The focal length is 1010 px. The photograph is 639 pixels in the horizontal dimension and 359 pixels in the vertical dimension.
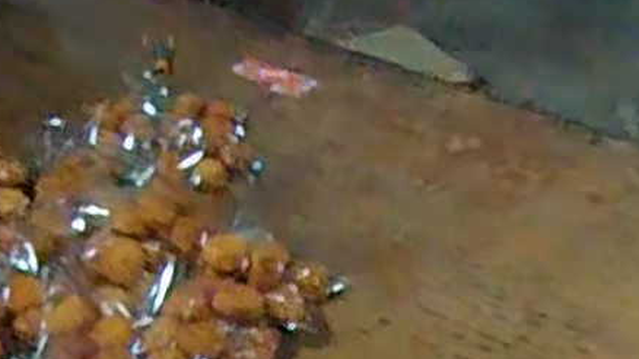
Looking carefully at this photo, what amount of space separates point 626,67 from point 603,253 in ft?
6.04

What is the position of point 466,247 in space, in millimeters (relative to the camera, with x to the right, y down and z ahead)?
(167, 77, 1143)

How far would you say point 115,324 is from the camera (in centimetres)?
97.9

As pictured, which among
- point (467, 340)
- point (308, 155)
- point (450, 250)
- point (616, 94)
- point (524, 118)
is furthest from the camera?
point (616, 94)

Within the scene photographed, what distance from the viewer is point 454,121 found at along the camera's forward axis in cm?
142.0

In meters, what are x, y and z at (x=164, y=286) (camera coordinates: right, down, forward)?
(-0.155, 0.107, 1.002)

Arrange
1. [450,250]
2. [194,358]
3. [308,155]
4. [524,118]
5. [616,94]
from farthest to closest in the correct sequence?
[616,94] → [524,118] → [308,155] → [450,250] → [194,358]

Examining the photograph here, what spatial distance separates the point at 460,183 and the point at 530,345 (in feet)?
0.96

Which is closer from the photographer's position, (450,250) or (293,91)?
(450,250)

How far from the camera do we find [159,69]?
1442 millimetres

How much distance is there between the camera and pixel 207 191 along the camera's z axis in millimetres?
1137

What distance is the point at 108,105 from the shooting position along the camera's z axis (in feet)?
4.37

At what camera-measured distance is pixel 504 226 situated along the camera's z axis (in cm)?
118.0

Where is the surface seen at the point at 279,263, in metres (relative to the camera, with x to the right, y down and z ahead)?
(-0.042, 0.087, 1.042)

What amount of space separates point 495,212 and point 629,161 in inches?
9.02

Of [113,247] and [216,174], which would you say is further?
[216,174]

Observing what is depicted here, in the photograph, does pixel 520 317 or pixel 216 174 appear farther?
pixel 216 174

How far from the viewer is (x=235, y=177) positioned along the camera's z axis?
1239mm

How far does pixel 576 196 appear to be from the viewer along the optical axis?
1.24 metres

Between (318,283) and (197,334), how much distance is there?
166 millimetres

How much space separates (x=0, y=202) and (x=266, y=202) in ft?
0.99

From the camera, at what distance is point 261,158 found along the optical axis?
4.190ft

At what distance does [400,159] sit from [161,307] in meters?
0.45
